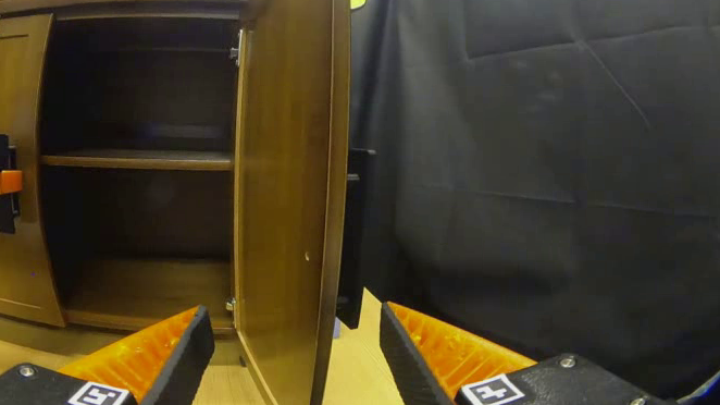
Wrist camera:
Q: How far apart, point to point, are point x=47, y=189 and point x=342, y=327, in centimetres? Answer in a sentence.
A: The distance separating point x=47, y=189 and point x=342, y=327 is roughly 58.0 centimetres.
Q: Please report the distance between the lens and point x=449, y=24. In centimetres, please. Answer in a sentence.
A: Looking through the camera, point x=449, y=24 is about 82.1 centimetres away.
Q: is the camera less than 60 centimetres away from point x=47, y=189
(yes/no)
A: Yes.
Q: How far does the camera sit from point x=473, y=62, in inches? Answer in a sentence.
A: Point x=473, y=62 has a depth from the camera of 30.0 inches.
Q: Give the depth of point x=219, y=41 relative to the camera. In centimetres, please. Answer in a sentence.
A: Along the camera's viewing axis, point x=219, y=41 is 48.0 centimetres out.
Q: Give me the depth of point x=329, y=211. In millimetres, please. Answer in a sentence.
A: Point x=329, y=211 is at a depth of 168 millimetres.
